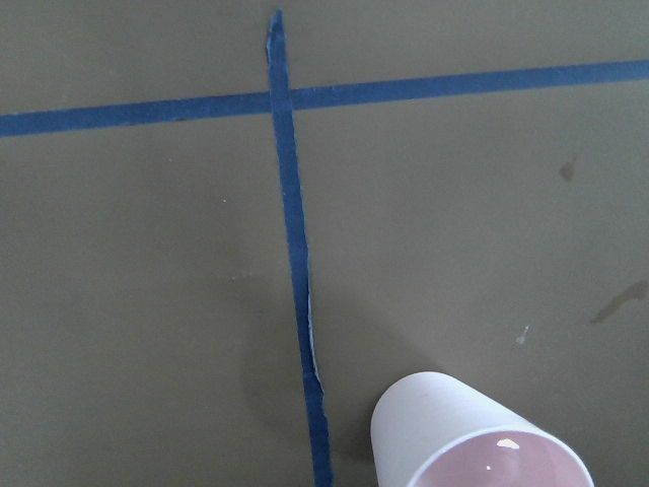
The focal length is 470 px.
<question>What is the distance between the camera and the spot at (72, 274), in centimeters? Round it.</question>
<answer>I'd say 22 centimeters.</answer>
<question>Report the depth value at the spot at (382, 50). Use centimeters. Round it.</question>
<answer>Roughly 23 centimeters.</answer>
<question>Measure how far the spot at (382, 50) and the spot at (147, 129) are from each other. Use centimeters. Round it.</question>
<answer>I get 12 centimeters.</answer>
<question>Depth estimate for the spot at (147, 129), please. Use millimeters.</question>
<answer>Roughly 221 millimeters.</answer>
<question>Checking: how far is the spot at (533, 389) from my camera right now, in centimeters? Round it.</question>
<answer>I'd say 25 centimeters.</answer>
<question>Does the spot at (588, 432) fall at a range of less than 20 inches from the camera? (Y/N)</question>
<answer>Y</answer>
